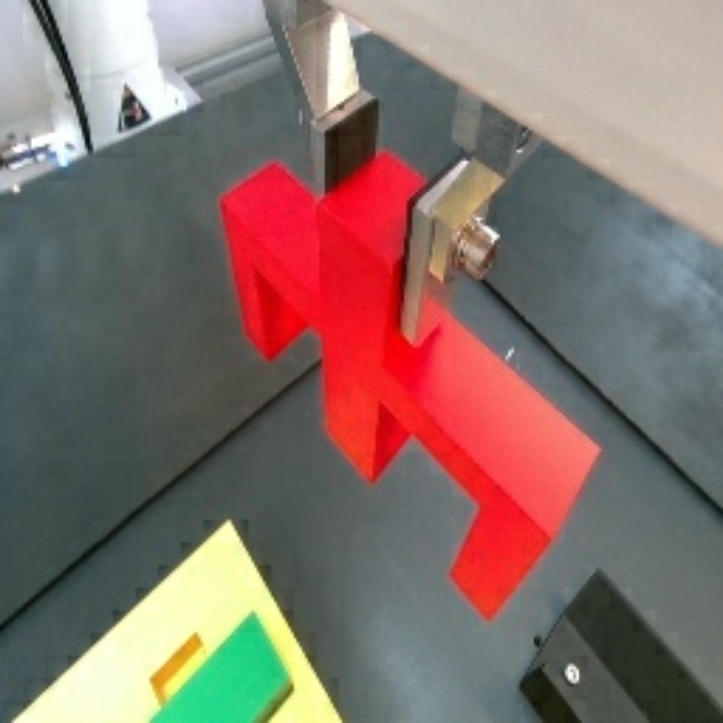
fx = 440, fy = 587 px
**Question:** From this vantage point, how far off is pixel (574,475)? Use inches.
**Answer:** 5.4 in

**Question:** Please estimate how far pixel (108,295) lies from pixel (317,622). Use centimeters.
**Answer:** 25.5 cm

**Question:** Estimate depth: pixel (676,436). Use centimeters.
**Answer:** 42.3 cm

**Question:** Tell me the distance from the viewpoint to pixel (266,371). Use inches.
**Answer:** 16.7 in

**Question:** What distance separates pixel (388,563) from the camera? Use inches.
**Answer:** 14.5 in

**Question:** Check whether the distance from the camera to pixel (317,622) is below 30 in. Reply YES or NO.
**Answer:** YES

